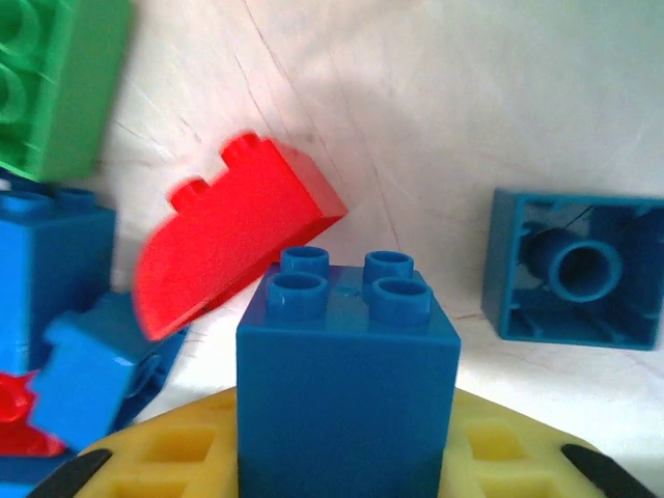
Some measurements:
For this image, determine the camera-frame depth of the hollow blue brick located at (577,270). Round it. 4 in
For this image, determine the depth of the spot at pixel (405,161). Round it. 4 in
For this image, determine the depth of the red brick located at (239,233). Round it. 3 in
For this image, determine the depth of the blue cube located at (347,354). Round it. 2 in
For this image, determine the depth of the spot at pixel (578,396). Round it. 4 in
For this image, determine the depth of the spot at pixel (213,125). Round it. 4 in
